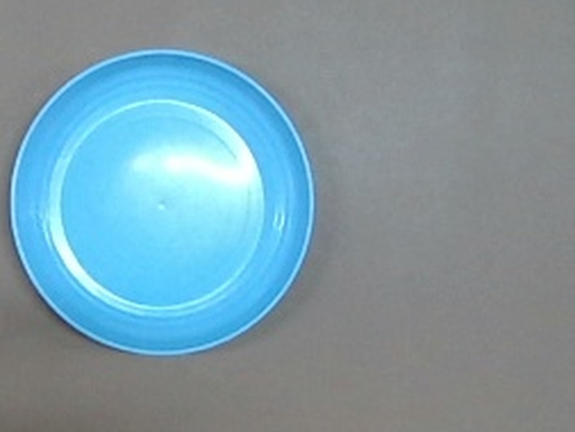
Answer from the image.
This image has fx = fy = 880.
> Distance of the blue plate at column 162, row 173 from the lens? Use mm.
589
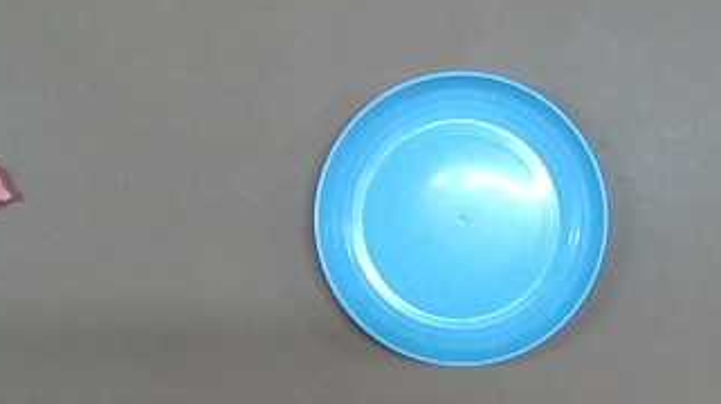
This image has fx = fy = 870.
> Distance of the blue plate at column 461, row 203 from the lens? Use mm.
605
